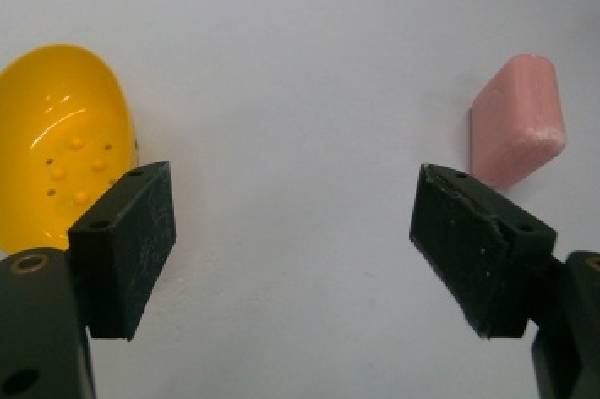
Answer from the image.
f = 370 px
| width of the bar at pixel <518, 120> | 0.06 metres |
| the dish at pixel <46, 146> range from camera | 0.20 metres |
